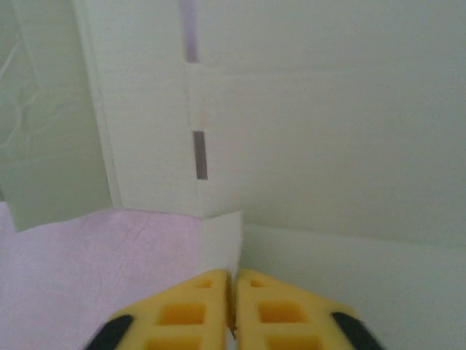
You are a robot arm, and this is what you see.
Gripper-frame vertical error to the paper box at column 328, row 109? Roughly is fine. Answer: You'd move 2 inches up.
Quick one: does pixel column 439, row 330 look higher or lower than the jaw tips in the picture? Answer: In the picture, pixel column 439, row 330 appears lower than the jaw tips.
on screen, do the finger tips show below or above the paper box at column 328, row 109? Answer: In the camera image, the finger tips are below the paper box at column 328, row 109.
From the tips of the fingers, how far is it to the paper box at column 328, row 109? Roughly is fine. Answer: The gap is 3 inches.
